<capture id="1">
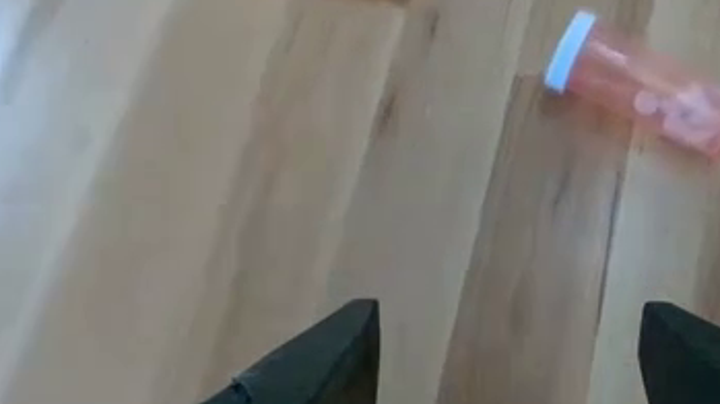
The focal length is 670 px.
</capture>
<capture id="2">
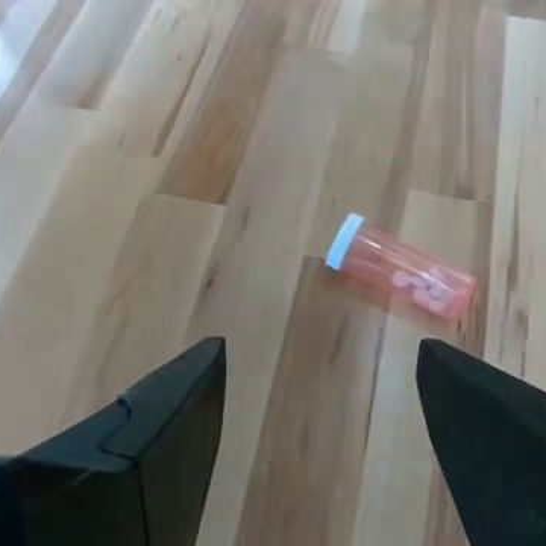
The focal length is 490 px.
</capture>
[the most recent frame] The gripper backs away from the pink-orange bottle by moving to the left.
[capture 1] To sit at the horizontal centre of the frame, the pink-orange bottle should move left.
